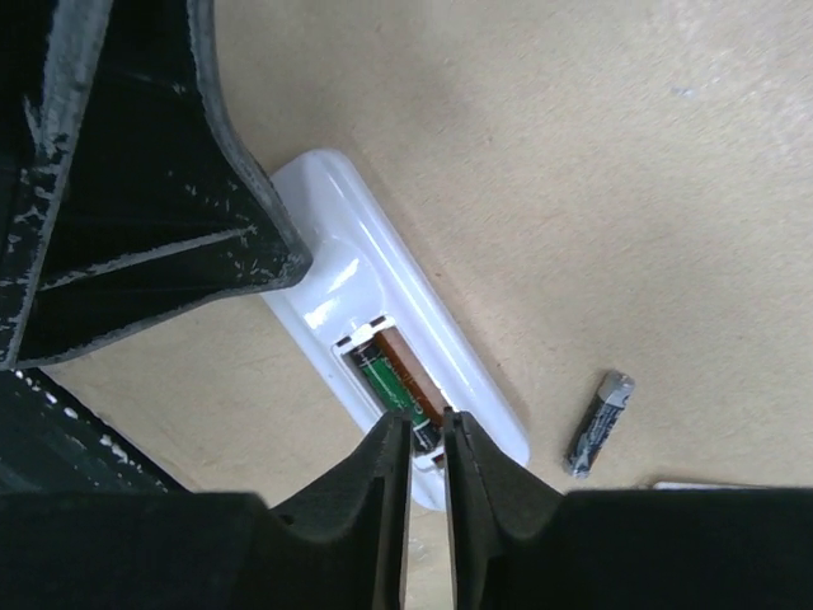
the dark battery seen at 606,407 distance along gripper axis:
3 cm
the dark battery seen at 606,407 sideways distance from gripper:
6 cm right
